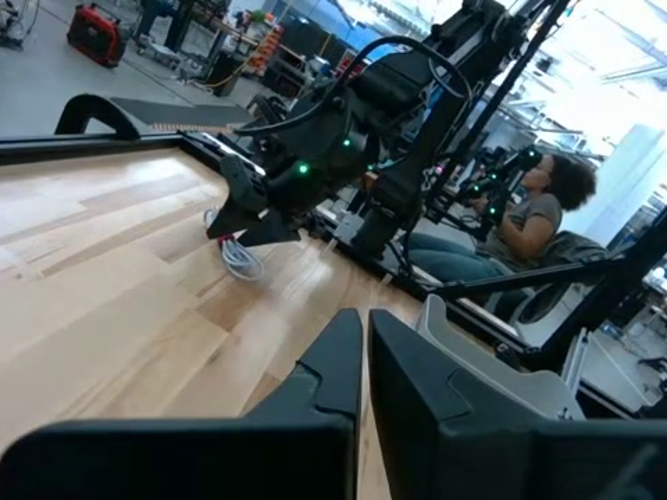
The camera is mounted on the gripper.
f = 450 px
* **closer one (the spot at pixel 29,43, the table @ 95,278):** The table @ 95,278
